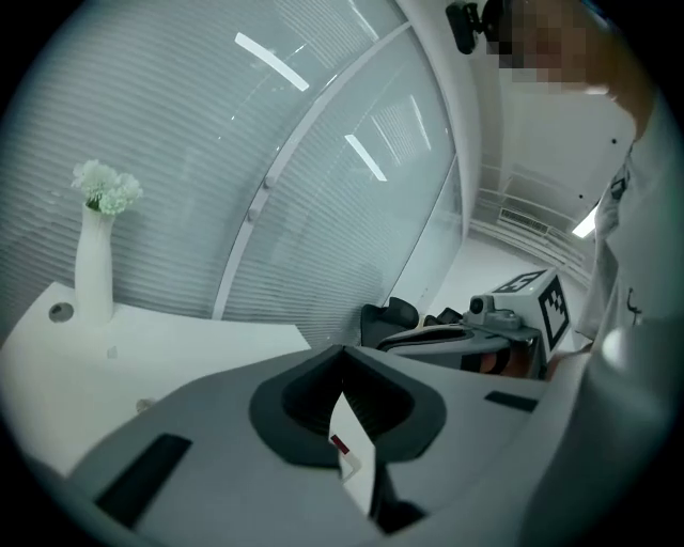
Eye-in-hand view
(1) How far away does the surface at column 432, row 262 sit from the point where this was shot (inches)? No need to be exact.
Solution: Approx. 66 in
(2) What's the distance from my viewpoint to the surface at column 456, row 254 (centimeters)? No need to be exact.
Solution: Approx. 283 cm
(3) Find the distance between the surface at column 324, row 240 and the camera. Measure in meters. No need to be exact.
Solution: Approx. 0.61 m
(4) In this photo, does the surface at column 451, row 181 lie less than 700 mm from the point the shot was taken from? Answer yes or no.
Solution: No
